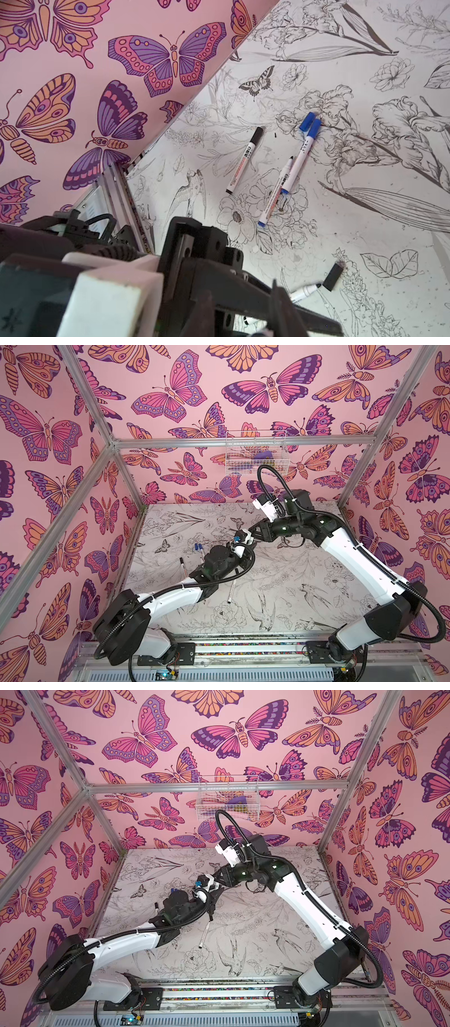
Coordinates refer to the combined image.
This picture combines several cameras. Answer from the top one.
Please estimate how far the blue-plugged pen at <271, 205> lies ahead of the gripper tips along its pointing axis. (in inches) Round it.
11 in
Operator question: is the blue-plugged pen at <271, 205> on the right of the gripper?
yes
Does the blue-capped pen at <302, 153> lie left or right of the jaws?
right
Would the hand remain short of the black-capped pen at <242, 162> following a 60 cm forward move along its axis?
no
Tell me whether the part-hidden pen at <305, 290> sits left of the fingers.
no
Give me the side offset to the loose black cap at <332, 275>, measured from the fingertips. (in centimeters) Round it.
right 13 cm
